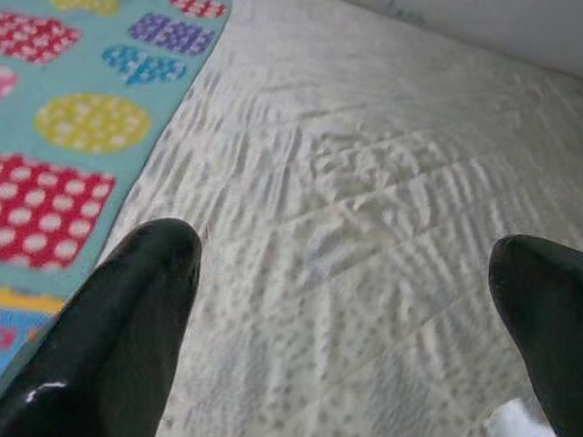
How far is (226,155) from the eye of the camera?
60.8cm

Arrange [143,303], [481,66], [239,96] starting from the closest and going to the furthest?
[143,303] < [239,96] < [481,66]

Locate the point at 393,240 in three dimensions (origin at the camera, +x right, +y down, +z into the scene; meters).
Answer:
(0.127, 0.028, 0.565)

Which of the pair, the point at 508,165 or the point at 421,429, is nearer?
the point at 421,429

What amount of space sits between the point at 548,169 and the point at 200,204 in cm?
67.9

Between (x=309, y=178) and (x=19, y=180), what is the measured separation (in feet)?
1.081

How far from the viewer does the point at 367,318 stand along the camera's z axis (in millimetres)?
462

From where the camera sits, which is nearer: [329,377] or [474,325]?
[329,377]

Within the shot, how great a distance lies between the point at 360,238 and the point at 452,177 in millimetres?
256

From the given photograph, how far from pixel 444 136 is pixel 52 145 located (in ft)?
2.051

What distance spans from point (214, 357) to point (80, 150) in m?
0.304

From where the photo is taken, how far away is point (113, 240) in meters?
0.459

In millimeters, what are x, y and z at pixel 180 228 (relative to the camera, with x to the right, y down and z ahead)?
(-22, 2, 94)

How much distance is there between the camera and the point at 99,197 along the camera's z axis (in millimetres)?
494

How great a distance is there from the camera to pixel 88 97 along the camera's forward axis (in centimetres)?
62.1

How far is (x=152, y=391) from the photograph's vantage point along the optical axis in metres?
0.077

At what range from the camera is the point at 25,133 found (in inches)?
21.28

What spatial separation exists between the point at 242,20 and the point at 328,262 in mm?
674

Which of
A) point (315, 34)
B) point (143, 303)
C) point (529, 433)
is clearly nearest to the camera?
point (143, 303)

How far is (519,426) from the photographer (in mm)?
383

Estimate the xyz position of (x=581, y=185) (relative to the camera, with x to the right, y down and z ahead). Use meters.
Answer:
(0.552, -0.064, 0.841)

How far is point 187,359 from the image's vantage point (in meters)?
0.384

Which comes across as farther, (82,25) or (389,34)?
(389,34)
